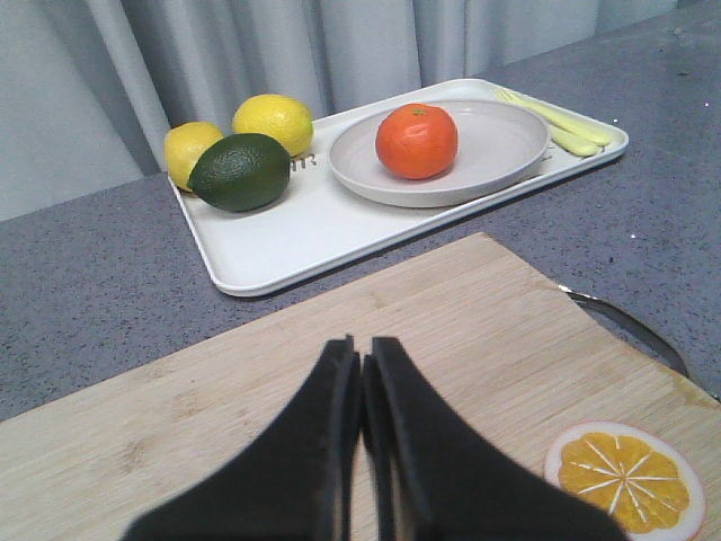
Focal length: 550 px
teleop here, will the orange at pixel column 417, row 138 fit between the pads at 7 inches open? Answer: yes
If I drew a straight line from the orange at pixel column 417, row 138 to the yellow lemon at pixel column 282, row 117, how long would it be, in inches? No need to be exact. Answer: 6
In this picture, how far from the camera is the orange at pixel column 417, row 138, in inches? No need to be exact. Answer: 18
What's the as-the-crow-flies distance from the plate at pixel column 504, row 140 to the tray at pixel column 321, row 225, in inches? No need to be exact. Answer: 8
